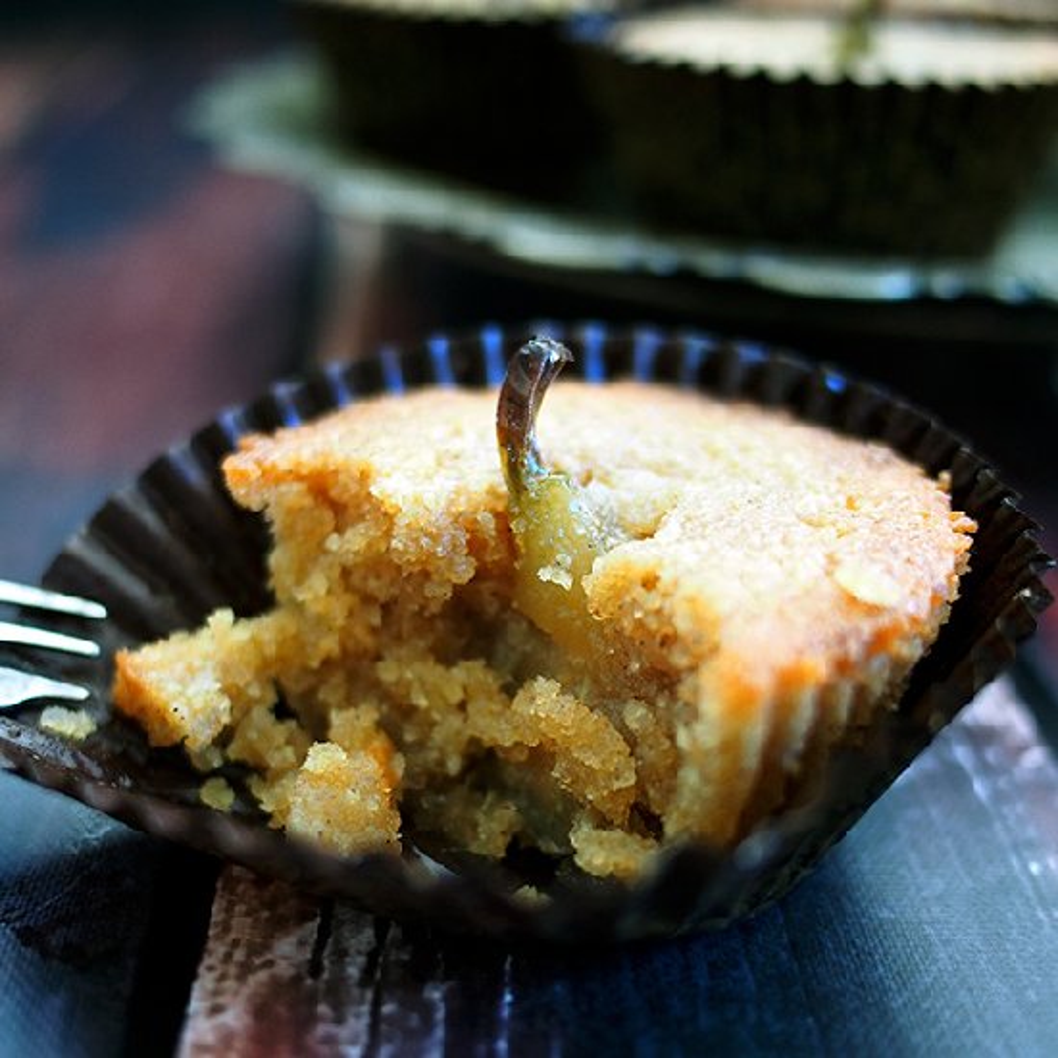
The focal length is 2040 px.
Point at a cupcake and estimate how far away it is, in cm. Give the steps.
Position in the image: (558, 620)
Edge pixels: (120, 678), (962, 568)
Size in pixels = √((962 - 120)² + (678 - 568)²) = 849 px
Physical size ≈ 7.8 cm
Distance = focal length · physical size / size in pixels = 2040 · 7.8 / 849 = 18.7 cm
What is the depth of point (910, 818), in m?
0.190
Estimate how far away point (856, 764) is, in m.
0.162
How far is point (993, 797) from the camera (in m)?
0.193
